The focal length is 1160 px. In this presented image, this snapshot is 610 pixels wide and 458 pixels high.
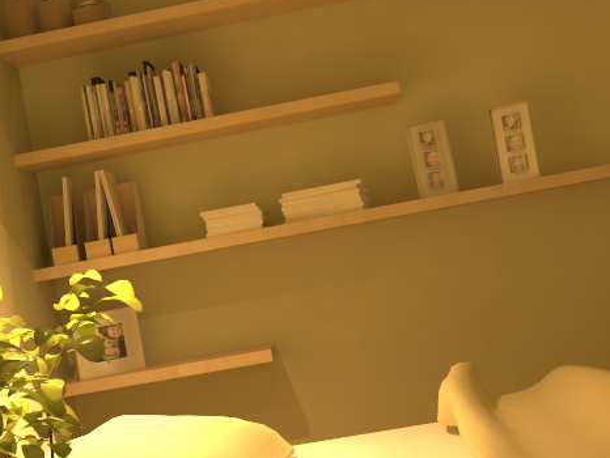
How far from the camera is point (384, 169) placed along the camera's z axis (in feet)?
13.8

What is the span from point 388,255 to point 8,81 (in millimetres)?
1484

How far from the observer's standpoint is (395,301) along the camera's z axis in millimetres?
4179

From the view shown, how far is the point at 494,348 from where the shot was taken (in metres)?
4.17

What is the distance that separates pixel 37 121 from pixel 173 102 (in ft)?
1.92

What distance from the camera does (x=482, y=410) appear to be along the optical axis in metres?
2.55

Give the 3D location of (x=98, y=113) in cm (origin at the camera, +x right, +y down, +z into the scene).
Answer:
(-72, -40, 399)

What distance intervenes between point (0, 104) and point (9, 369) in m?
2.59

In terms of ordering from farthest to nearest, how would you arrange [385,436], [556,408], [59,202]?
1. [59,202]
2. [385,436]
3. [556,408]

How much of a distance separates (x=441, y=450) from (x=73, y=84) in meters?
2.21

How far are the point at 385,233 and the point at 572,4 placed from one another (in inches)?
41.1

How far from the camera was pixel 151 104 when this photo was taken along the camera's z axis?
3972mm

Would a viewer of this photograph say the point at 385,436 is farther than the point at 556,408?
Yes

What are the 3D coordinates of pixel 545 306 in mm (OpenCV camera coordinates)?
(832, 270, 4175)

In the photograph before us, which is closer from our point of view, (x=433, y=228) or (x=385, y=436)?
(x=385, y=436)

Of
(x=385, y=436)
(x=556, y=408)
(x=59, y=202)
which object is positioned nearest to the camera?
(x=556, y=408)

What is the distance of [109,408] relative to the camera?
13.7 ft

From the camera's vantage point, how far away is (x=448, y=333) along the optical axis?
4.18m

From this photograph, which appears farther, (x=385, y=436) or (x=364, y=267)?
(x=364, y=267)

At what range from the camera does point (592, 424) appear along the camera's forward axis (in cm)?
239

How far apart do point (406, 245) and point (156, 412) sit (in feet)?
3.54

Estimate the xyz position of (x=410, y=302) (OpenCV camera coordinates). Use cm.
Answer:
(37, 26, 418)

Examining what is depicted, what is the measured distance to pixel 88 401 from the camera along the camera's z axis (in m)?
4.19
